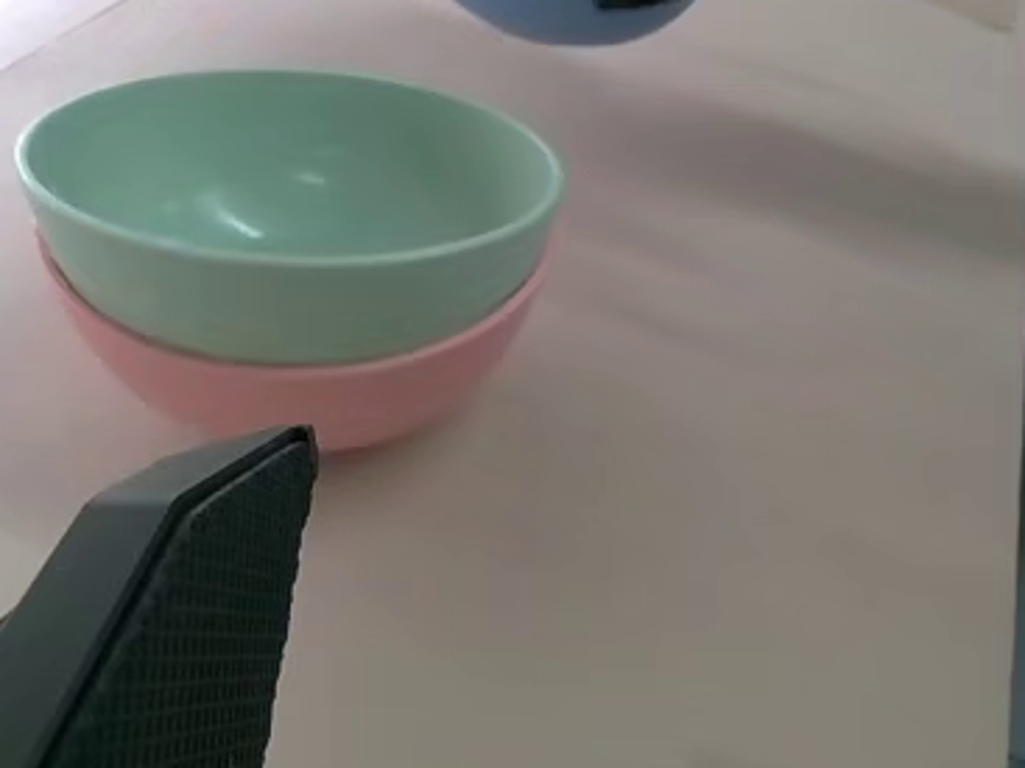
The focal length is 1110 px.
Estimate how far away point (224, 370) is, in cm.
24.4
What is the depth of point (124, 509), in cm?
7.8
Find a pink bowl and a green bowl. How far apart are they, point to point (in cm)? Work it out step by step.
Pink bowl: pixel (300, 378), depth ≈ 24.5 cm
Green bowl: pixel (289, 208), depth ≈ 32.5 cm
Gap across the image ≈ 5.5 cm
Depth gap = 32.5 - 24.5 = 8.0 cm
Total distance = √(gap across the image² + depth gap²) = √(5.5² + 8.0²) = 9.7 cm
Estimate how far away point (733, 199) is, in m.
0.417
